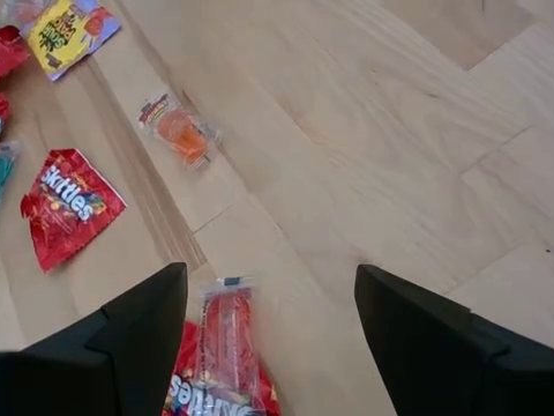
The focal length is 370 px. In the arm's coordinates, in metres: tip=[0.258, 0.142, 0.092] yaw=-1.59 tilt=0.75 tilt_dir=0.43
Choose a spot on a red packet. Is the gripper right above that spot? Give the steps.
Red packet: pixel (222, 358)
Spot straight below the gripper: (327, 298)
Gap right in the image ~ -0.052 m
Gap up in the image ~ -0.031 m
Image right, in the arm's axes = (cos(yaw), sin(yaw)) = (cos(-1.59), sin(-1.59)) = (-0.019, -1.000)
Image up, in the arm's axes = (-sin(yaw), cos(yaw)) = (1.000, -0.019)
Move = gap right * image right + gap up * image up = -0.052 * (-0.019, -1.000) + (-0.031) * (1.000, -0.019) = (-0.030, 0.053) m
Goal = tip + move = (0.258, 0.142) + (-0.030, 0.053) = (0.228, 0.195) m
Distance to move = sqrt((-0.030)**2 + 0.053**2) = 0.061 m
Lined up (within 0.02 m)? 0.061 >= 0.02, so no
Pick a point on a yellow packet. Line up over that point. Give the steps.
Yellow packet: pixel (66, 28)
Spot straight below the gripper: (327, 298)
Gap right in the image ~ -0.214 m
Gap up in the image ~ 0.239 m
Image right, in the arm's axes = (cos(yaw), sin(yaw)) = (cos(-1.59), sin(-1.59)) = (-0.019, -1.000)
Image up, in the arm's axes = (-sin(yaw), cos(yaw)) = (1.000, -0.019)
Move = gap right * image right + gap up * image up = -0.214 * (-0.019, -1.000) + 0.239 * (1.000, -0.019) = (0.243, 0.209) m
Goal = tip + move = (0.258, 0.142) + (0.243, 0.209) = (0.501, 0.351) m
Distance to move = sqrt(0.243**2 + 0.209**2) = 0.321 m
Lined up to begin with (within 0.02 m)? 0.321 >= 0.02, so no
